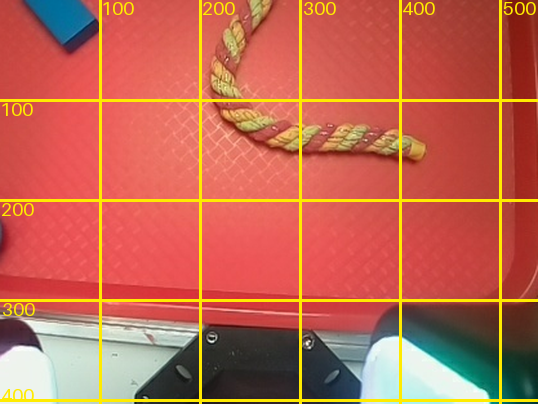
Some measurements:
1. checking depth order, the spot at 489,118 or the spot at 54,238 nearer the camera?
The spot at 54,238.
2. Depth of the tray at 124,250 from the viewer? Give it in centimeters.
~27.1 cm.
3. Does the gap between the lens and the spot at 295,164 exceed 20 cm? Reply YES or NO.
YES.
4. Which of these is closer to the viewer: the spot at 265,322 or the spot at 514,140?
The spot at 265,322.
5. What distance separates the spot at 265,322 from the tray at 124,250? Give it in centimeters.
~10.2 cm.
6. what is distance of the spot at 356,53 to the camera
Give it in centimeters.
~30.3 cm.
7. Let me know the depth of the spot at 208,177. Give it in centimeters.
~28.2 cm.
